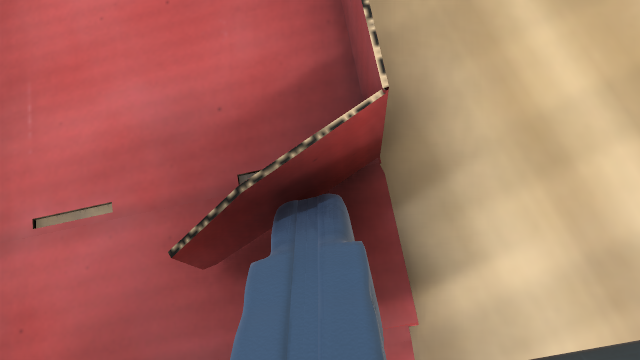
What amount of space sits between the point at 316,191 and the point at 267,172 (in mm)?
39

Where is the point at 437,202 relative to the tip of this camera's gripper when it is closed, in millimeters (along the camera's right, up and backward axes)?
(39, 7, -14)

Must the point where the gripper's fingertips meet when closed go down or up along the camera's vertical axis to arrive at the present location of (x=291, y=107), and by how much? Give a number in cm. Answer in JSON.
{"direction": "up", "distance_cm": 3.9}

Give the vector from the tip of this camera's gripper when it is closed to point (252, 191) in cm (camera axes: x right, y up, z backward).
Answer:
(-1.5, 1.1, 2.7)

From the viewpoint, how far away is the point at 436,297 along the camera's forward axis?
158mm

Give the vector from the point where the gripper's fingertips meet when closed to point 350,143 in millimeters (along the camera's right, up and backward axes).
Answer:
(10, 24, 13)

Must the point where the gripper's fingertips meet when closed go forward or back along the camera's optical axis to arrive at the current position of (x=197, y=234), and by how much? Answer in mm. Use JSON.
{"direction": "back", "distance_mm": 24}

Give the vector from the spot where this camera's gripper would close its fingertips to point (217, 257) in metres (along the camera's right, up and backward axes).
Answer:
(-0.030, -0.010, -0.005)

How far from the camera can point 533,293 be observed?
0.508ft

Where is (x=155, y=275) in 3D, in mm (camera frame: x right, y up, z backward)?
(-55, -32, -170)

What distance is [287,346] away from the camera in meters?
0.093

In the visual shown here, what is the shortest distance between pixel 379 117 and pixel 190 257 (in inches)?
2.52

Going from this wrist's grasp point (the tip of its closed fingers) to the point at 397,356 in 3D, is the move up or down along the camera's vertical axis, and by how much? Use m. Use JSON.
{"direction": "down", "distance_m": 0.039}

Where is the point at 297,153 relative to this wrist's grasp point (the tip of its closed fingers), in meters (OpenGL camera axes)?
(-0.004, 0.020, 0.030)

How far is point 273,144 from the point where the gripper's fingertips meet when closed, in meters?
0.039

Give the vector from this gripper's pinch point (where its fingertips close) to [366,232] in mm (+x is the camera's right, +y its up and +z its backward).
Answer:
(16, -3, -12)

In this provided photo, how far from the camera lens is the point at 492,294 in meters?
0.156

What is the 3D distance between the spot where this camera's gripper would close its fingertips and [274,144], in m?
0.039

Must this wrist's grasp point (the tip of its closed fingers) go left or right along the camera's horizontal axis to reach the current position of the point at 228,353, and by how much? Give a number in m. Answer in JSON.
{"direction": "left", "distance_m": 0.027}

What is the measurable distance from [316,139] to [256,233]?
0.049 meters
